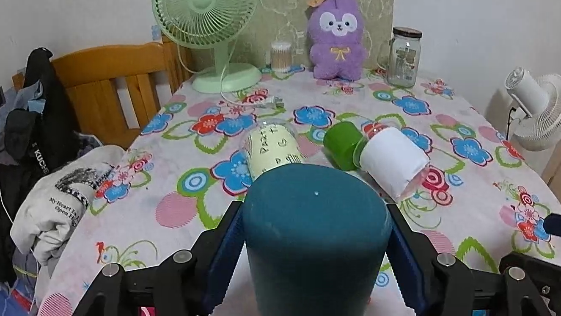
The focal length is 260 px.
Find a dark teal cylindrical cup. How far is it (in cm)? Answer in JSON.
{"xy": [317, 227], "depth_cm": 8.9}
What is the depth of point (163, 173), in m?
0.322
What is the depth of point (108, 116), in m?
0.694
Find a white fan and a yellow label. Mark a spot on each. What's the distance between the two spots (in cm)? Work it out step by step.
White fan: at (536, 135), depth: about 59.0 cm
Yellow label: at (272, 147), depth: about 27.8 cm
Gap in the image plane: about 74.4 cm
Depth gap = 59.0 - 27.8 = 31.2 cm
Distance = sqrt(gap in the image plane^2 + depth gap^2) = sqrt(74.4^2 + 31.2^2) = 80.7 cm
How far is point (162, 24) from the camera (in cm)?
42.3
